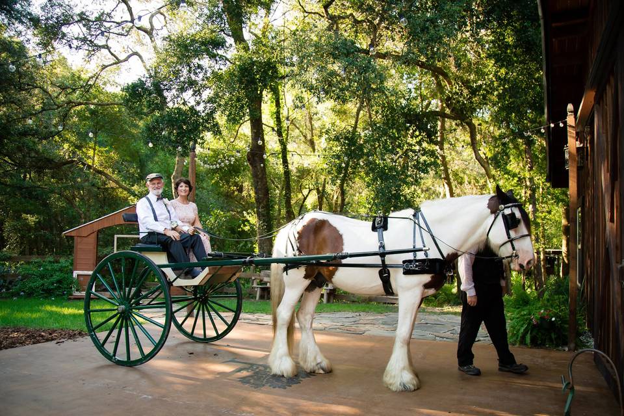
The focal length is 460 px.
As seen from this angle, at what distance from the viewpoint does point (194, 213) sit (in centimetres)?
654

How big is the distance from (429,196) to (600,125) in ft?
54.5

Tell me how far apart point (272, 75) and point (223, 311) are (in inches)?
267

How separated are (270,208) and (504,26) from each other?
39.6 feet

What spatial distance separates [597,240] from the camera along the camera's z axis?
559 cm

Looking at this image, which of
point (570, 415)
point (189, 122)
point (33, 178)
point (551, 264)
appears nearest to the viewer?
point (570, 415)

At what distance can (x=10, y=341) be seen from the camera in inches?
253

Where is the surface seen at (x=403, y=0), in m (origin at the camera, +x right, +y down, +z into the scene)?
(2.02, -4.57, 10.21)

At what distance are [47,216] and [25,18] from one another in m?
8.98

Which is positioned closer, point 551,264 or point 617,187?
point 617,187

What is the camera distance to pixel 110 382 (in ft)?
15.1

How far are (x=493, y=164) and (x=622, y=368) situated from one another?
949cm

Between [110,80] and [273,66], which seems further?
[110,80]

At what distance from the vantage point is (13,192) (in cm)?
1648

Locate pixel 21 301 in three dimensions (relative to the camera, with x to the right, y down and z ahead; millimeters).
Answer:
(-7965, 2560, 12688)

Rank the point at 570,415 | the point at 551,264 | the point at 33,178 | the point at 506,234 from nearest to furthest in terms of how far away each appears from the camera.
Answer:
1. the point at 570,415
2. the point at 506,234
3. the point at 33,178
4. the point at 551,264

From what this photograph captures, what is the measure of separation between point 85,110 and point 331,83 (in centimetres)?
1404

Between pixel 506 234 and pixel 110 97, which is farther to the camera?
pixel 110 97

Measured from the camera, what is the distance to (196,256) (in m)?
5.82

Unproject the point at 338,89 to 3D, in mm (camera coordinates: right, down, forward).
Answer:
(591, -2600, 10133)

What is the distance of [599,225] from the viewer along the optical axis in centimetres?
541

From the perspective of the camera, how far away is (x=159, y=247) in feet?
18.0

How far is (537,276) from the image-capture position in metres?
14.5
